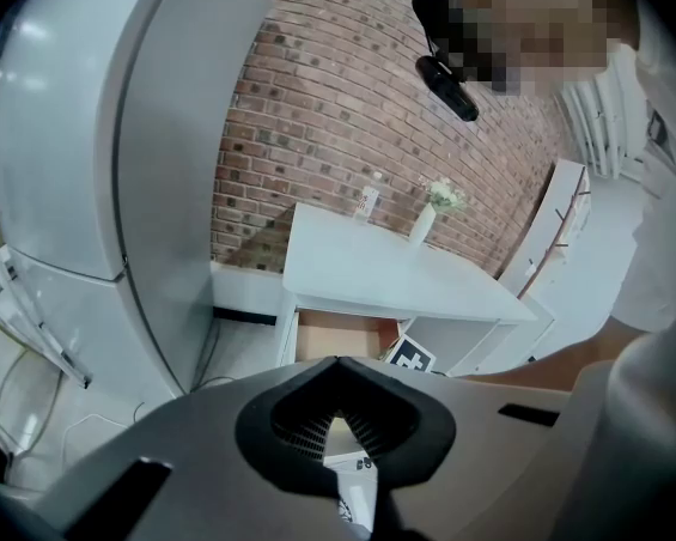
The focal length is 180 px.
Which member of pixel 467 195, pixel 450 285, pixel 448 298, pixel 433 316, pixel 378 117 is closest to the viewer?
pixel 433 316

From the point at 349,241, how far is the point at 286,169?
425 mm

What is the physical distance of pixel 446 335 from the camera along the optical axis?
0.579m

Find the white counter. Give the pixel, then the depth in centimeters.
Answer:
(393, 281), 41.5 centimeters

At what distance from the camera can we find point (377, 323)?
0.502m

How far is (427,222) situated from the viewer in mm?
757

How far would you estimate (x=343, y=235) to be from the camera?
0.570m

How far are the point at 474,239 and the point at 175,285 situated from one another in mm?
1601

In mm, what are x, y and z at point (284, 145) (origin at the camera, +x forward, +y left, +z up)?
(613, 210, 493)

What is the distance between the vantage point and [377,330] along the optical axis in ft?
1.762

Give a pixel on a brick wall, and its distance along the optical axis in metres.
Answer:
(334,108), 0.568 metres

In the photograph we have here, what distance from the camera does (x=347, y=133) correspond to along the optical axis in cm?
63.2

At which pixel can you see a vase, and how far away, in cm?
(425, 223), 76.1 cm

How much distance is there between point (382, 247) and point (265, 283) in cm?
62.4

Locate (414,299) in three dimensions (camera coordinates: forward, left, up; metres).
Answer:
(0.378, -0.168, -0.064)

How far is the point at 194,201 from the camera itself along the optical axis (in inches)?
18.14

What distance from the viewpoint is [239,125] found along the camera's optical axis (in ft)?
1.732

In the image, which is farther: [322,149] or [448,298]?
[322,149]

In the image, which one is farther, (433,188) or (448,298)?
(433,188)

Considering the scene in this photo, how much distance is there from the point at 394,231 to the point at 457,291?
489mm
